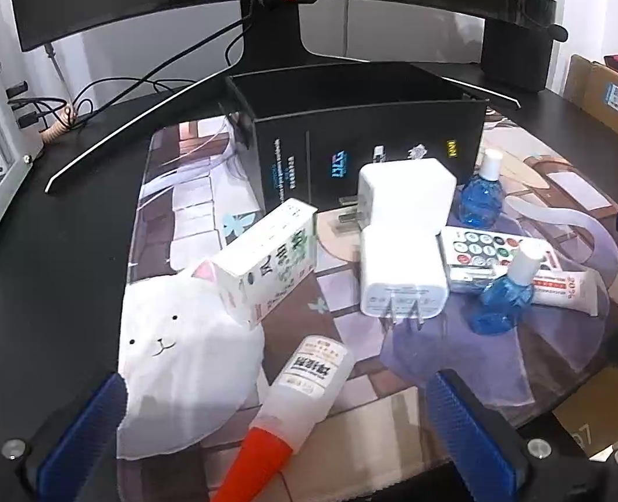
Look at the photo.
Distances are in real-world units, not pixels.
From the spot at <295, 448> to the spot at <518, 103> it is 548 mm.
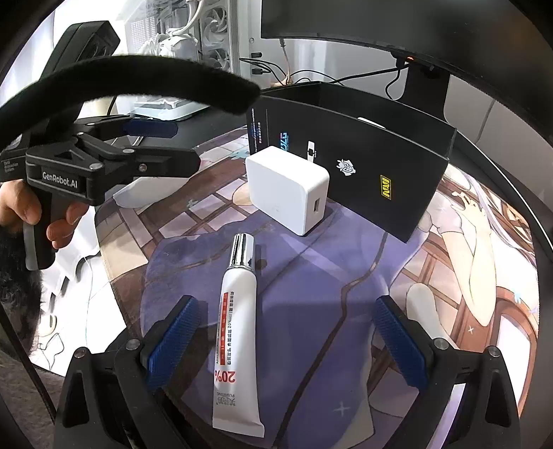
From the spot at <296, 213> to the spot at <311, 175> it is 26 mm.
